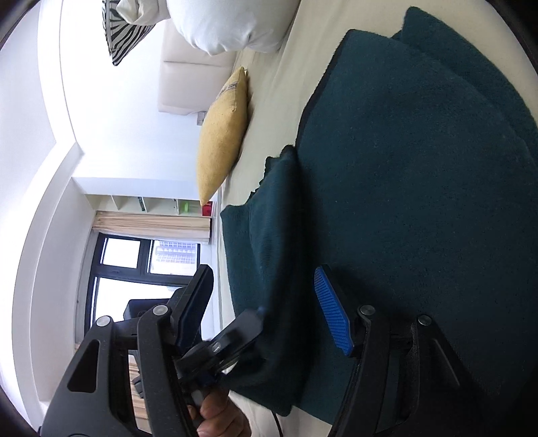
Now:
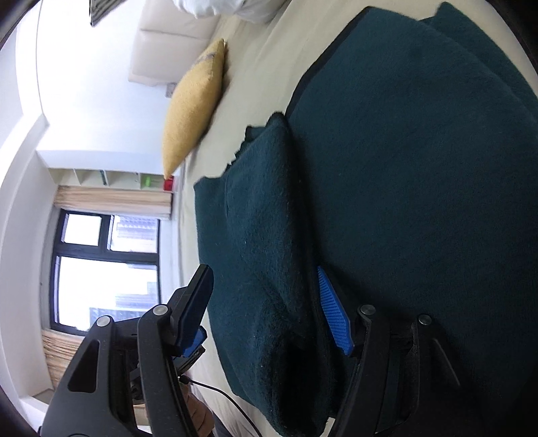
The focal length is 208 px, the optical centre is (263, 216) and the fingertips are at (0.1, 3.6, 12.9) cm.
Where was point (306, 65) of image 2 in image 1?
[307, 96]
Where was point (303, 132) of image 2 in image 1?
[308, 162]
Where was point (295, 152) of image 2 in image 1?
[299, 182]
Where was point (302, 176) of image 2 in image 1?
[306, 205]
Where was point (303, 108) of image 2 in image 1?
[307, 139]
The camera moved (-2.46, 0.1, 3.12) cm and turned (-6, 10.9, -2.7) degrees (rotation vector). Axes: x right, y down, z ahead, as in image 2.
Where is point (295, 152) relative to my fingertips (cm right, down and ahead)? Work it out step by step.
Same point in image 1: (299, 182)
Lens distortion: small
With the camera's turn undone = (299, 182) rotated by (6, -10.9, 2.7) degrees = (261, 161)
Shift in x = 261 - 295 = -34 px
Pixels from centre = 261 - 263 = -2 px
Depth = (focal length · move right - pixels from centre · move ahead) / shift = (208 · (-2.46) - (-2) · 3.12) / (-34) = (-511.68 - (-6.24)) / (-34) = -505.44 / (-34) = 14.9 cm
Right of the camera ≈ 2.4 cm
Down from the camera ≈ -4.7 cm
Offset = (right, down, depth) - fingertips = (2.4, -4.7, 14.9) - (0.1, 3.6, 12.9) = (2.3, -8.3, 2.0) cm
Is that point where the fingertips would close? no
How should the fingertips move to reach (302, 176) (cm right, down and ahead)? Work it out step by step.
Same point in image 1: (306, 205)
Lens distortion: small
With the camera's turn undone = (306, 205) rotated by (6, -10.9, 2.7) degrees = (267, 184)
Shift in x = 267 - 302 = -35 px
Pixels from centre = 267 - 263 = 4 px
Depth = (focal length · move right - pixels from centre · move ahead) / shift = (208 · (-2.46) - 4 · 3.12) / (-35) = (-511.68 - 12.48) / (-35) = -524.16 / (-35) = 15.0 cm
Right of the camera = (x - centre x) · depth / focal length = (302 - 263) · 15.0 / 208 = 2.8 cm
Down from the camera = (y - centre y) · depth / focal length = (176 - 216) · 15.0 / 208 = -2.9 cm
Offset = (right, down, depth) - fingertips = (2.8, -2.9, 15.0) - (0.1, 3.6, 12.9) = (2.7, -6.5, 2.1) cm
Is that point where the fingertips would close? no
